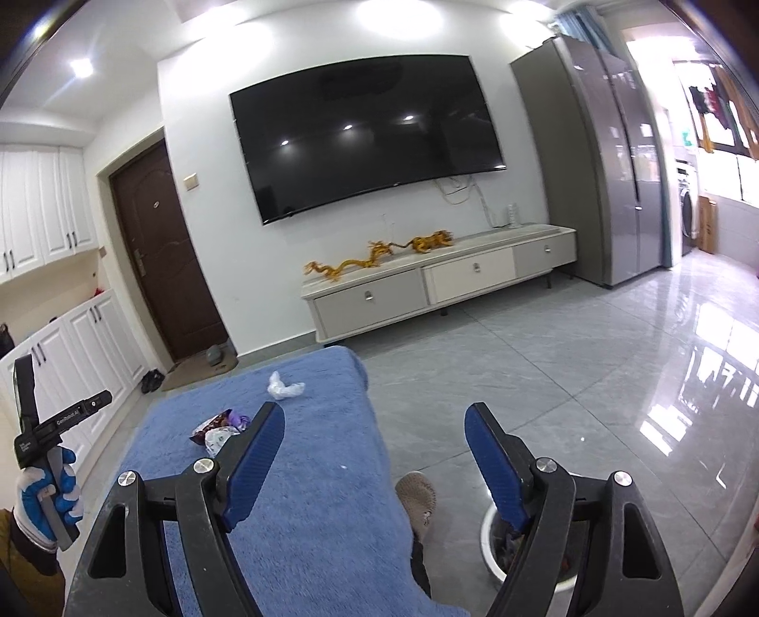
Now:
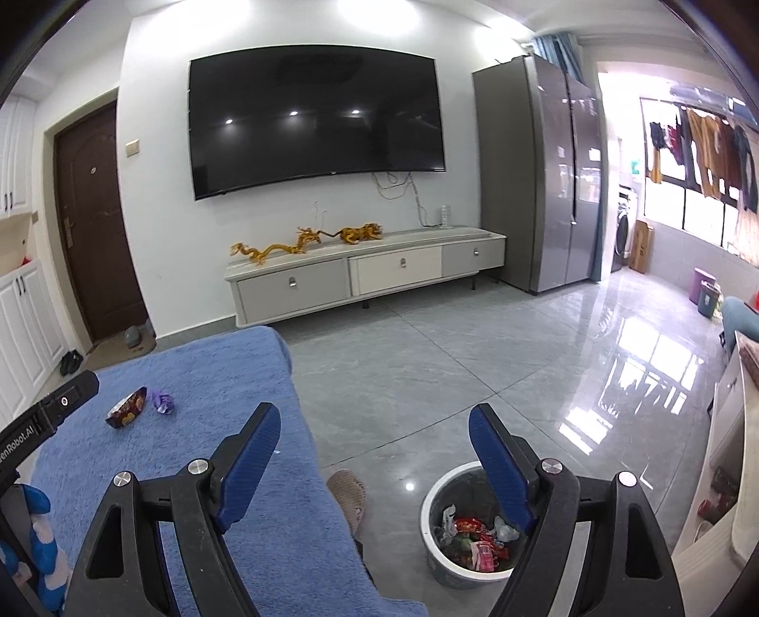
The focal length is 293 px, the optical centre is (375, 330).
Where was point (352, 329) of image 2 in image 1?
[431, 338]
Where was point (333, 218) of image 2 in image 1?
[402, 228]
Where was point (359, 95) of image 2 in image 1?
[408, 101]
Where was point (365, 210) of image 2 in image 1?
[433, 217]
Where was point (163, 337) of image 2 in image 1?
[244, 355]
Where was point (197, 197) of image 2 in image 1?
[265, 221]
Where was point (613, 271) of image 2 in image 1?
[684, 254]
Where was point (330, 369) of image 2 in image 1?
[410, 379]
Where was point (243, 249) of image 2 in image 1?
[316, 267]
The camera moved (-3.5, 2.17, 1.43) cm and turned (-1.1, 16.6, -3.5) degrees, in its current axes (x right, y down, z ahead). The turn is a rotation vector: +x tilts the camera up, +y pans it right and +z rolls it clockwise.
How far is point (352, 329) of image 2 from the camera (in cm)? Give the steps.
In image 1: (431, 338)
Lens distortion: small
Without the rotation = (431, 338) rotated by (1.1, -16.6, 3.5) degrees = (345, 333)
Parallax in x = 345 - 352 = -7 px, too small to triangulate
Depth: about 158.8 cm
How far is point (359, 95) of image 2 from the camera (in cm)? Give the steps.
In image 1: (408, 101)
Lens distortion: too large to triangulate
Depth: about 130.1 cm
